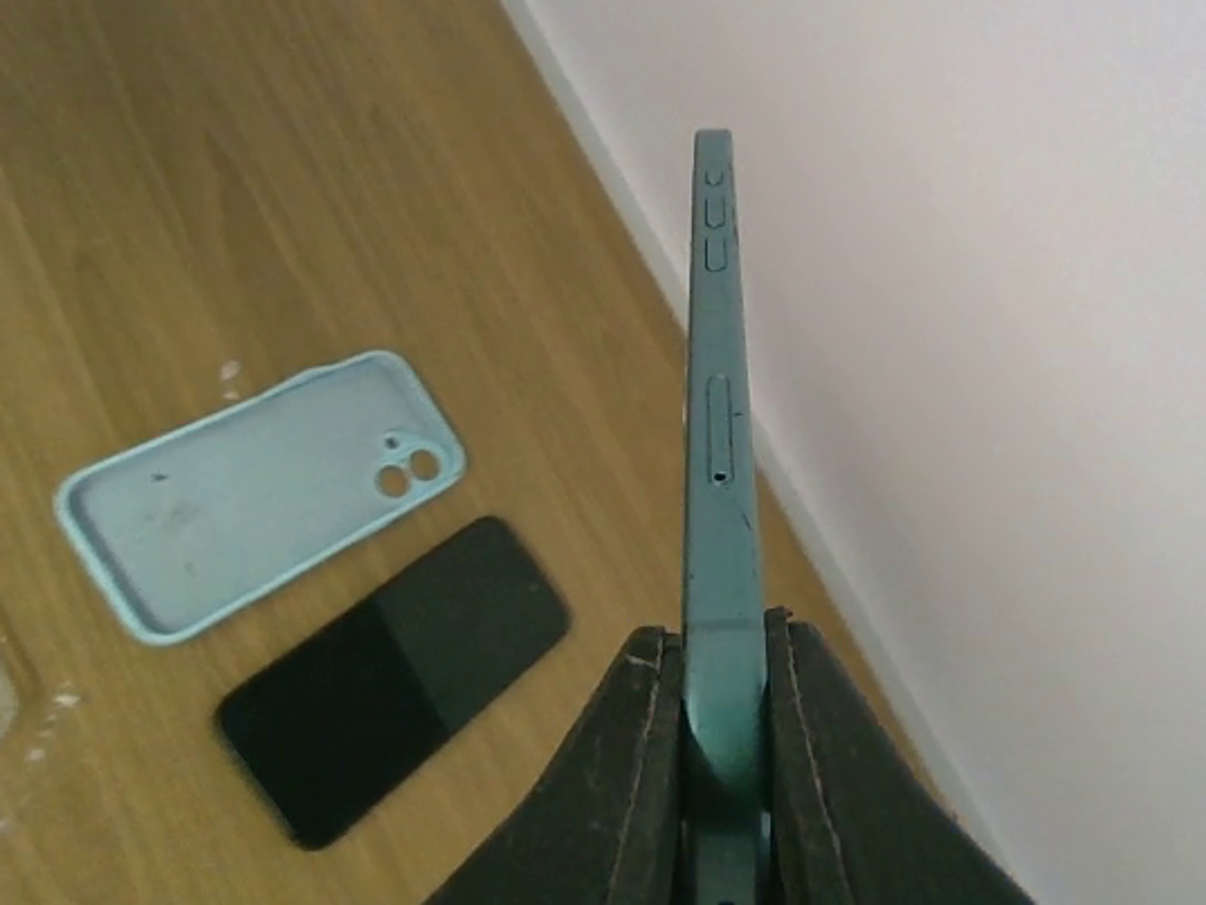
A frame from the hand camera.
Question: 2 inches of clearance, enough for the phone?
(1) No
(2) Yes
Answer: (1)

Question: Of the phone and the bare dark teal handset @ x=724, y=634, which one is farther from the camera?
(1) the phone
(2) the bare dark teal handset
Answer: (1)

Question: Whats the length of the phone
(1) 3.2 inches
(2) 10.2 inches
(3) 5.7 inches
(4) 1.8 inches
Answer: (3)

